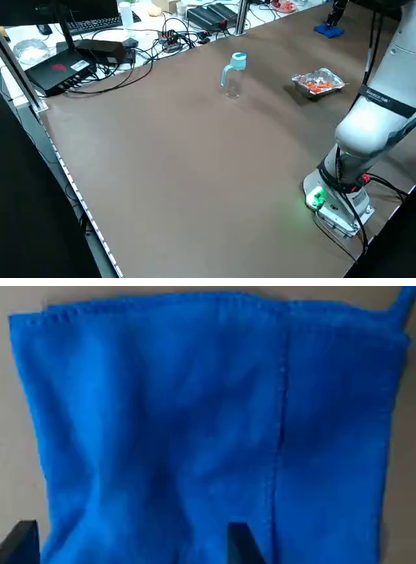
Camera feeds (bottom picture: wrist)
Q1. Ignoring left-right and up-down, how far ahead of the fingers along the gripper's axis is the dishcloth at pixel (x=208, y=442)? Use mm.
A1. 33

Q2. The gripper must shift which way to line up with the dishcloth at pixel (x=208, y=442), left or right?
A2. right

